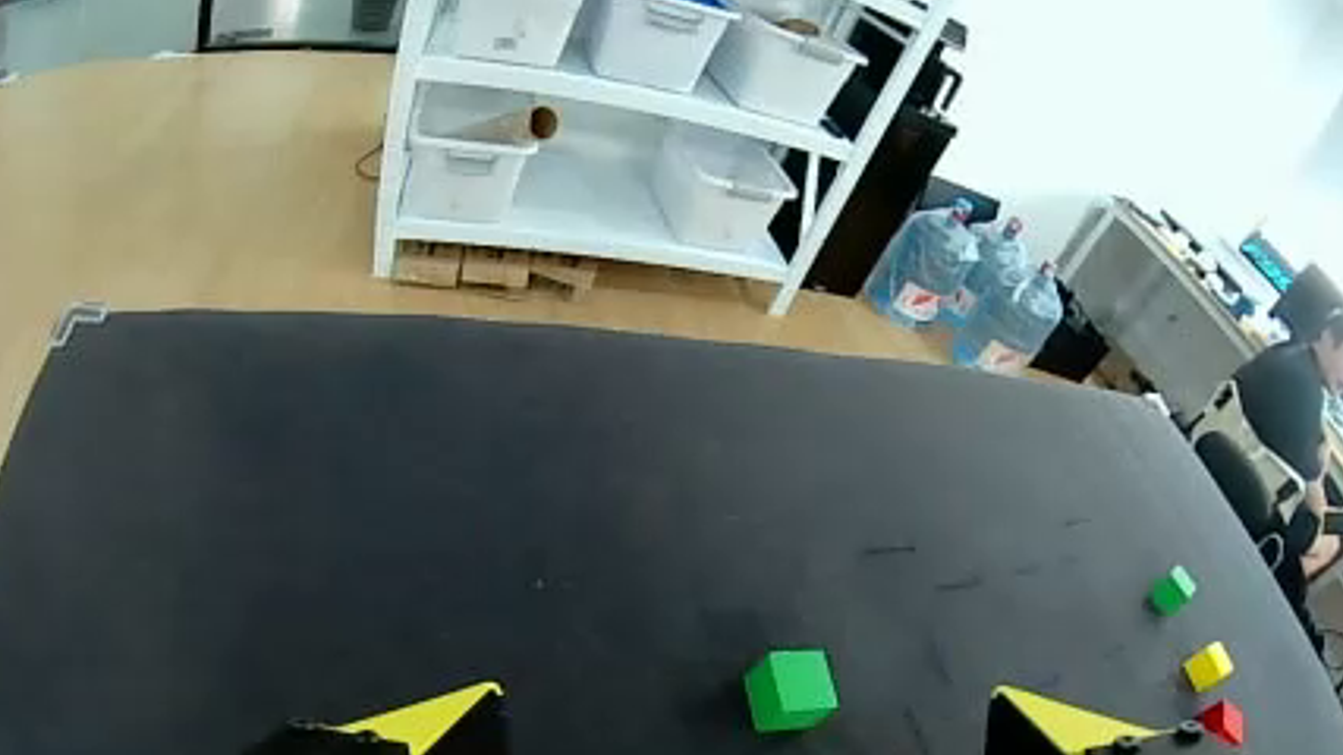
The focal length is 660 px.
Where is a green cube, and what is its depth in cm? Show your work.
Pixel: (794, 693)
Endpoints: (750, 695), (831, 687)
Size in the image = √((831 − 750)² + (695 − 687)²) = 81 px
True size ≈ 3.8 cm
Distance from the camera = focal length × true size ÷ size in the image = 660 × 3.8 ÷ 81 = 31.0 cm
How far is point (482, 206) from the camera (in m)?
1.366
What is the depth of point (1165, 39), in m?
1.867
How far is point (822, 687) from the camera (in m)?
0.293
